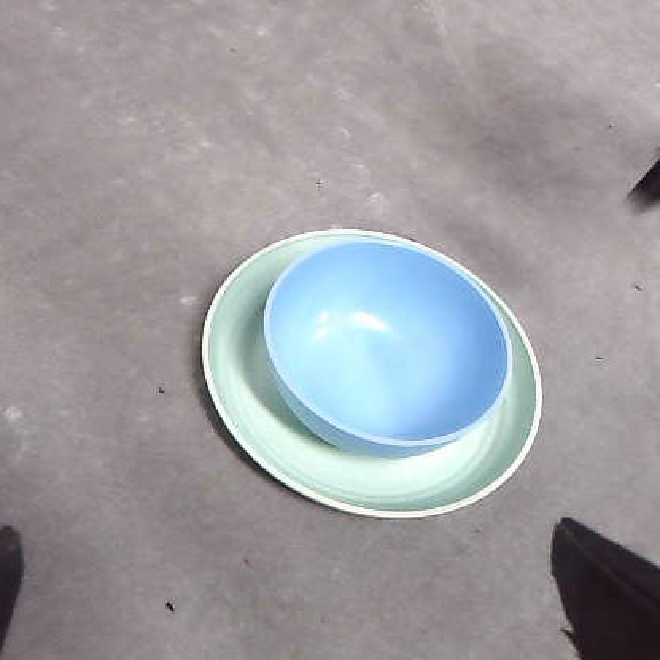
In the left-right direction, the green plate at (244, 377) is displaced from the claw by one inch left.
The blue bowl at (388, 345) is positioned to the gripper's right.
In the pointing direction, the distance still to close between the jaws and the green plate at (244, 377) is eleven inches.
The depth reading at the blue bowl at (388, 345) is eighteen inches.
